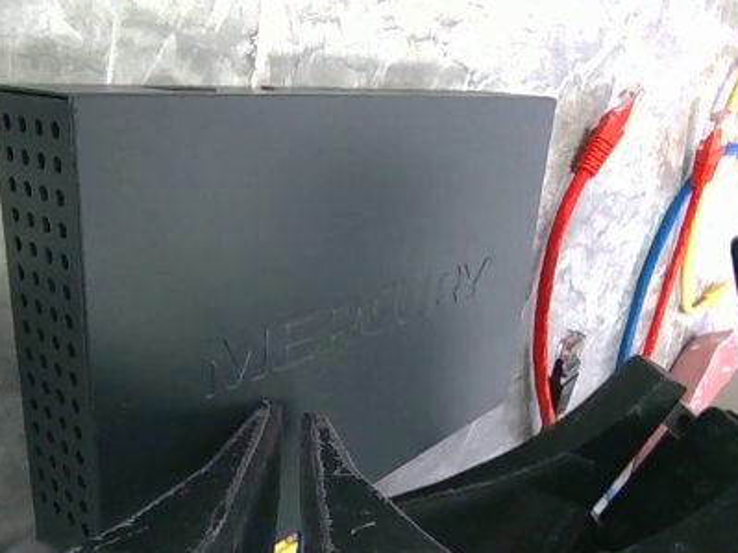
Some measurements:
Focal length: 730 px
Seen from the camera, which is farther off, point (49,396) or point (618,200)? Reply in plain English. The more distant is point (618,200).
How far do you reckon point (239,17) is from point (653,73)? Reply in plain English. They're about 26.7 centimeters apart.
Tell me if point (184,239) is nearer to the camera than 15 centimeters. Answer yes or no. yes
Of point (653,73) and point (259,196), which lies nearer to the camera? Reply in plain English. It looks like point (259,196) is nearer.
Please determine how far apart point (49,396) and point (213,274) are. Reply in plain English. approx 3.5 centimeters
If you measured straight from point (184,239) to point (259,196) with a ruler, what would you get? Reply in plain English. I'd say 1.8 centimeters.
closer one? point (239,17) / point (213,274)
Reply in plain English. It looks like point (213,274) is nearer.
